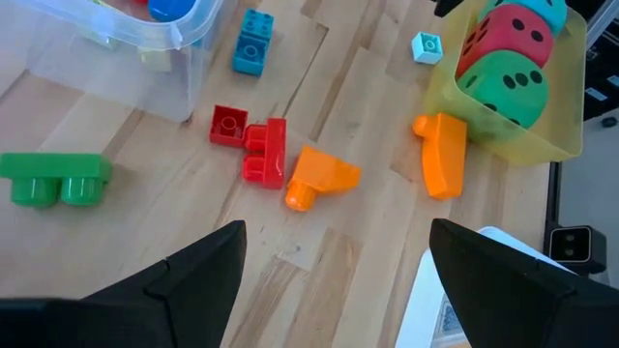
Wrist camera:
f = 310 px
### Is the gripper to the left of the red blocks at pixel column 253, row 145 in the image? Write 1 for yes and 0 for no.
0

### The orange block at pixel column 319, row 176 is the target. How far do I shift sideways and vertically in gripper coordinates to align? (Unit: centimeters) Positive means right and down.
-0.4, 4.6

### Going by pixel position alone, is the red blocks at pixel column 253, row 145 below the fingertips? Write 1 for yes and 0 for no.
0

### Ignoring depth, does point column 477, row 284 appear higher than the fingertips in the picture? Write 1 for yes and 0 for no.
0

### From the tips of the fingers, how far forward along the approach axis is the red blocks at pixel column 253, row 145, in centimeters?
19.7

